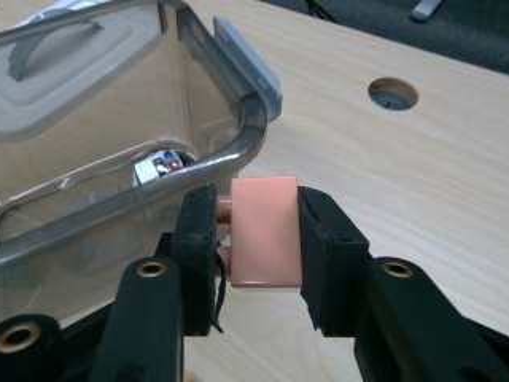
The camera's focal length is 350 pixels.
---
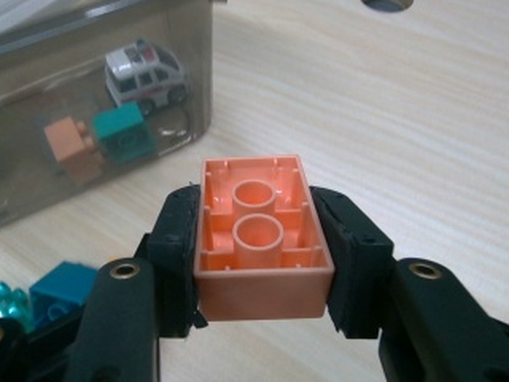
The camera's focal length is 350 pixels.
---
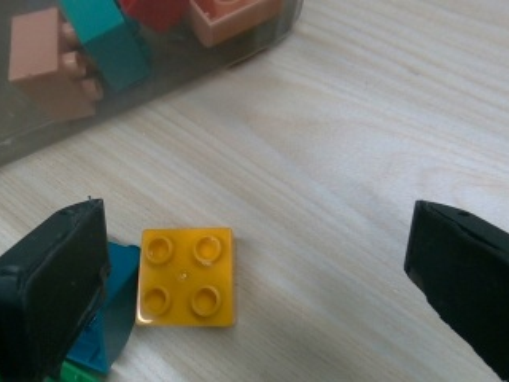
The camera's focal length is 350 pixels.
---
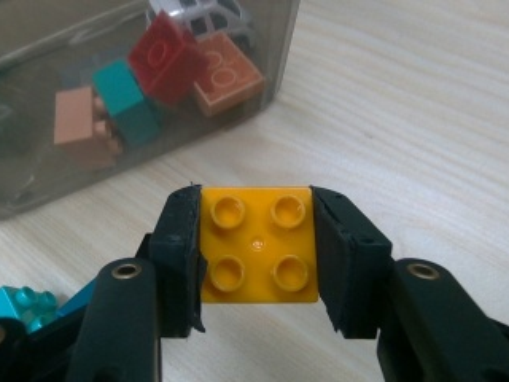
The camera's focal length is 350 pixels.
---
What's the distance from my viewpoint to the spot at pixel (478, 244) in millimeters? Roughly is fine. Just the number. 174
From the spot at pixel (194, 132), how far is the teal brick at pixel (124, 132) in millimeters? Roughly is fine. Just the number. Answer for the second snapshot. 53
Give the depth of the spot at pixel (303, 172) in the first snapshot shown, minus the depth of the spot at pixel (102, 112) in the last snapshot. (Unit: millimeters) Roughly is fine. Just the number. 175
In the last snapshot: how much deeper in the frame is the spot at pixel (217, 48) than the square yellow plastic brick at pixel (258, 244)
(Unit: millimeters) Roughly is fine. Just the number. 45
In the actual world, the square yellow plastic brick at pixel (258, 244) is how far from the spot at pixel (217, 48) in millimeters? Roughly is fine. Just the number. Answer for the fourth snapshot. 86
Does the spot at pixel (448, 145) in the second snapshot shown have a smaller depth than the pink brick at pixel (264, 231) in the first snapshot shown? No.
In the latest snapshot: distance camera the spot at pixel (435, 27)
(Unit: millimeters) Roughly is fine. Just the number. 228
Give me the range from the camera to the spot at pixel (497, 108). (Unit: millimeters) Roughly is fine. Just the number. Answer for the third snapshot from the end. 277
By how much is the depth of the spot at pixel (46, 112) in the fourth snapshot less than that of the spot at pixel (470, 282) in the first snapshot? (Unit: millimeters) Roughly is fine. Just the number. 141
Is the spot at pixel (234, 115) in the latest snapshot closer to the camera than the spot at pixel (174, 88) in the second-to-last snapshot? No.
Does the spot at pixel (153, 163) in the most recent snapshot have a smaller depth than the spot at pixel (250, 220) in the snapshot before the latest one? No.
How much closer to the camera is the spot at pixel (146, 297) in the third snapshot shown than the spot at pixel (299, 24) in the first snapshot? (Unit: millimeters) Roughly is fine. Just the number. 325
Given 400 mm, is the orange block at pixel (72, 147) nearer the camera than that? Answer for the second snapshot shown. Yes.
